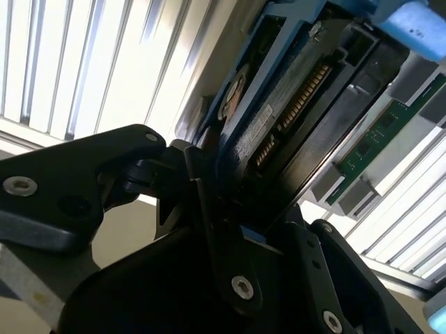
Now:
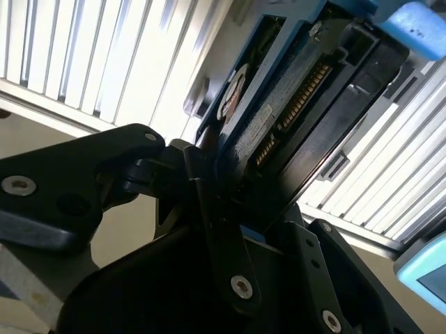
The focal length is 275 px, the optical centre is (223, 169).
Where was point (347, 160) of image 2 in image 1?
[377, 195]
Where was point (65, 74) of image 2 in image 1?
[28, 95]
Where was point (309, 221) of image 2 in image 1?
hidden
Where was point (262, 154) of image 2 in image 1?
on the gripper
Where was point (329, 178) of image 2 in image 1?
[355, 216]
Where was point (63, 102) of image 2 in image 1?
[27, 128]
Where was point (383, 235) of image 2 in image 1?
[411, 273]
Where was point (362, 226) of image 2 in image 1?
[388, 264]
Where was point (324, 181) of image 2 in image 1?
[344, 217]
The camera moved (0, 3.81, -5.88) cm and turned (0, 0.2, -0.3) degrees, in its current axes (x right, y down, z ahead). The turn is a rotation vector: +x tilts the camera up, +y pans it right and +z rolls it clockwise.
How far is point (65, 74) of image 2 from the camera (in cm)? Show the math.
Match in image 1: (28, 95)
Lens distortion: small
With the camera's turn undone = (28, 95) rotated by (0, -0.2, 0.3) degrees = (27, 94)
Shift in x = 27 - 65 = -38 px
Pixels from centre = 27 - 223 = -196 px
Depth = (focal length × move right - pixels from centre × move ahead) / shift = (275 × 0 - (-196) × (-5.88)) / (-38) = (0 - 1152.48) / (-38) = -1152.48 / (-38) = 30.3 cm
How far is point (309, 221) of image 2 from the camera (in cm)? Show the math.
Match in image 1: hidden, so can't triangulate
Depth ≈ 40.8 cm
